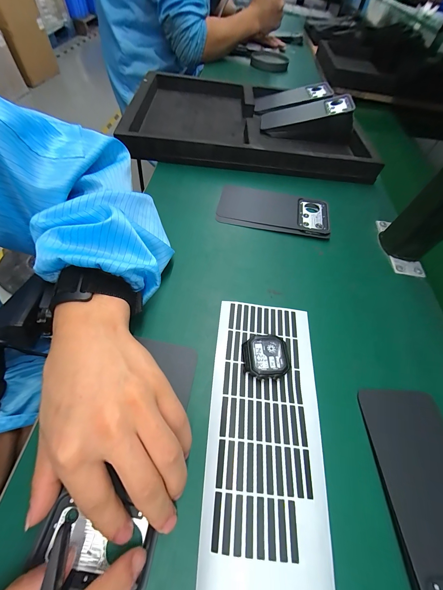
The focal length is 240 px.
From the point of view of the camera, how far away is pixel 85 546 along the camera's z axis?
0.497 ft

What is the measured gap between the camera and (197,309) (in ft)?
0.827

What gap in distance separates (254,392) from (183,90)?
25.06 inches

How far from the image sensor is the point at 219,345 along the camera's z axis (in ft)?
0.761

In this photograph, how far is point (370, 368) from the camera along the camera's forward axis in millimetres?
239

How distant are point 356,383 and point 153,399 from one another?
0.189 m

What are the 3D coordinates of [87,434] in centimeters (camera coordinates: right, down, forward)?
(-7.4, 7.8, 13.2)

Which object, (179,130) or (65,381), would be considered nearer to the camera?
(65,381)

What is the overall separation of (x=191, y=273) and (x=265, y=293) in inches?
3.51

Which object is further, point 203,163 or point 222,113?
point 222,113

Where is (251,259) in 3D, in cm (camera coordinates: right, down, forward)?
(3.8, -4.5, 29.7)

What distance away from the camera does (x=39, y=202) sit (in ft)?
0.677

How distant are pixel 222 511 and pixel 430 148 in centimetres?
92.7

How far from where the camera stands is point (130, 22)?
25.78 inches

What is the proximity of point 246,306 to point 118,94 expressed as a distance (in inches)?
37.77

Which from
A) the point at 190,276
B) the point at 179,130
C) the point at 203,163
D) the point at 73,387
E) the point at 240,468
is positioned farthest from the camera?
the point at 179,130

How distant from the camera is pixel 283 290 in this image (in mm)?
276

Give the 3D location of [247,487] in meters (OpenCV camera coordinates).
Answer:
(0.019, 0.137, 0.168)

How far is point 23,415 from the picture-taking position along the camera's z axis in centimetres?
28.1

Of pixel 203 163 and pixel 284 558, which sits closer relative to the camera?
pixel 284 558

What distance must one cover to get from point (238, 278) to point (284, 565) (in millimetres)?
231

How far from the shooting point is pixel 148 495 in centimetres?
13.8

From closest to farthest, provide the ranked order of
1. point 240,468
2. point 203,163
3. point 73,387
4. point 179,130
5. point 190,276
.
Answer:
point 73,387 → point 240,468 → point 190,276 → point 203,163 → point 179,130
